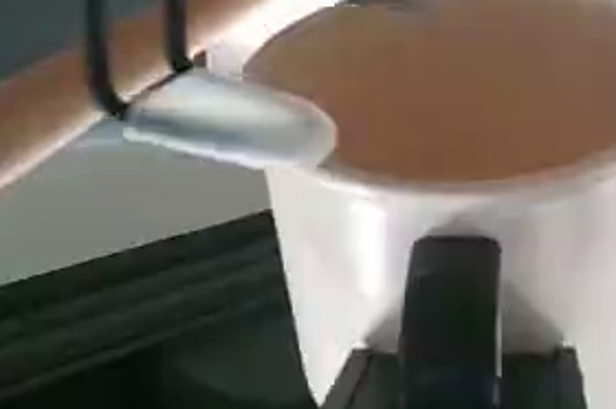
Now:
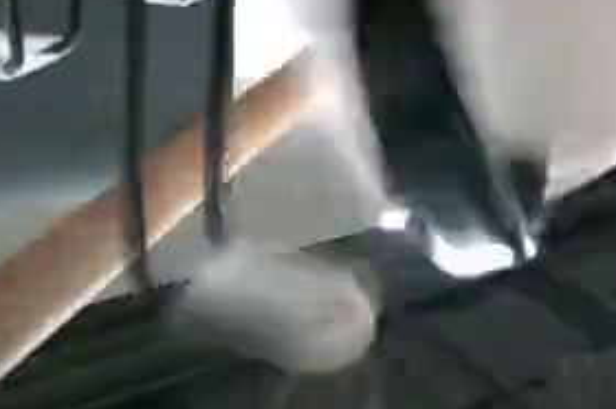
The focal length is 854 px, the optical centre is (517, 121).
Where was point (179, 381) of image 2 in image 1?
[161, 340]
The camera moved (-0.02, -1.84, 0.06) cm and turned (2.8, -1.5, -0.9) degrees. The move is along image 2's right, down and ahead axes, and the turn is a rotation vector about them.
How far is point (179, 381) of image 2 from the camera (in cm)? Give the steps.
Same point in image 1: (161, 340)
Lens distortion: small
With the camera's turn undone = (161, 340) rotated by (-2.8, 1.5, 0.9) degrees = (179, 377)
Disparity in y = 377 − 381 = -4 px, too small to triangulate
Estimated depth ≈ 384.9 cm
